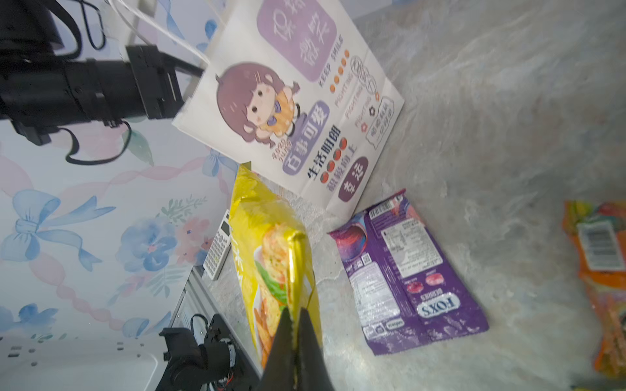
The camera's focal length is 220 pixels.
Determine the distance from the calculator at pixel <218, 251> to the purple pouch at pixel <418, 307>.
That's roughly 19.4 inches.
